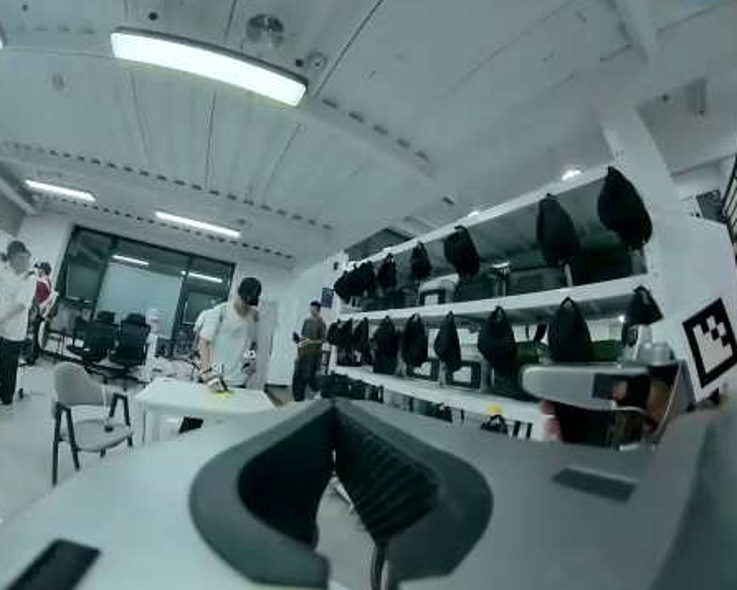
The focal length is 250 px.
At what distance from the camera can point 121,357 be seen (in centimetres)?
265.5

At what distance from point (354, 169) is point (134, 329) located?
4.015 m

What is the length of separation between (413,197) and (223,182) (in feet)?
7.353

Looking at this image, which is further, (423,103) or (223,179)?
(223,179)

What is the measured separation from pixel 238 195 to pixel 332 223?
1.403m

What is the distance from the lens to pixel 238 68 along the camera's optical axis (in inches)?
35.79

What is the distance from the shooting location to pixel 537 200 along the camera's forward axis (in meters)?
0.929

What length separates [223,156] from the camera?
6.732 ft

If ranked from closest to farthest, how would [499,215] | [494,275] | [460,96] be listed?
1. [499,215]
2. [494,275]
3. [460,96]

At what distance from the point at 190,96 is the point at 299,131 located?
96.9 centimetres

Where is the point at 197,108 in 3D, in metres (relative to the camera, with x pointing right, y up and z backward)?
(-1.364, 1.555, -1.435)

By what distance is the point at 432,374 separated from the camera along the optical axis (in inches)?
59.96

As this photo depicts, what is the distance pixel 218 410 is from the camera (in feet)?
3.748

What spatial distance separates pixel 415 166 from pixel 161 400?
250.8 centimetres

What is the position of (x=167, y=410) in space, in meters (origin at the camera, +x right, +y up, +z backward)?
(-1.015, -0.631, -0.987)

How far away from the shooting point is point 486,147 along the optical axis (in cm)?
188.5

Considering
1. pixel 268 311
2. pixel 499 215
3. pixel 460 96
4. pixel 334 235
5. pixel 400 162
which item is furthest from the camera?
pixel 268 311

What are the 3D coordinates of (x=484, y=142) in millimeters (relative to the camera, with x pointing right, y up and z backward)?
(1037, 1273, -1872)

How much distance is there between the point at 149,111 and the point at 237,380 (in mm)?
2496

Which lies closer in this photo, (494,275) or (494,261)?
(494,275)

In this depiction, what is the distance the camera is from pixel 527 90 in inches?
51.33

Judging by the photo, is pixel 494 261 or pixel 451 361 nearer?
pixel 451 361

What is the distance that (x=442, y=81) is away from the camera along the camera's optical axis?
4.451ft
